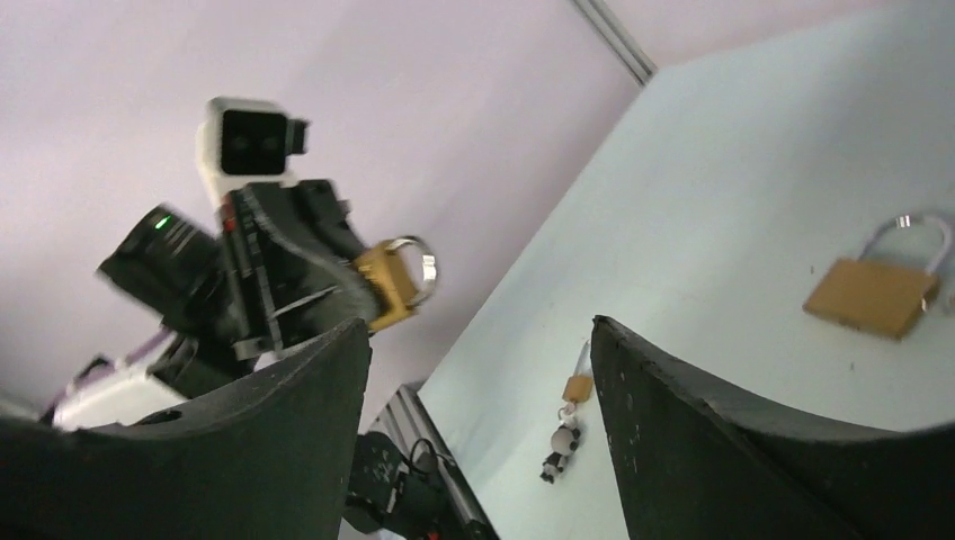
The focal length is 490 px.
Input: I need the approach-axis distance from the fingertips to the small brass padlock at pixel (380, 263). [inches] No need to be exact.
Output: 2 inches.
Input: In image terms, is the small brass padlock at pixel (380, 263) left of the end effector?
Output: Yes.
